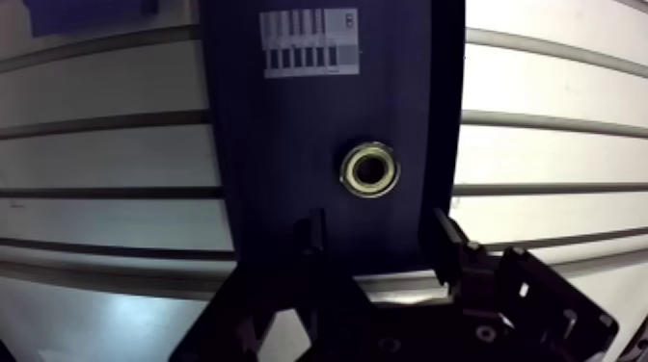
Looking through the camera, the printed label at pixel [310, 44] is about 18.2 cm away.
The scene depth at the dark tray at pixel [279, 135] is 20.5 cm.
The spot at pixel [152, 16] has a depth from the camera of 17.8 cm.
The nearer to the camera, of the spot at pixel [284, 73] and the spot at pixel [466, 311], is the spot at pixel [466, 311].
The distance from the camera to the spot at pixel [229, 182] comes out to 19.9 cm.
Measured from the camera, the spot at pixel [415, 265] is 22.7 cm away.
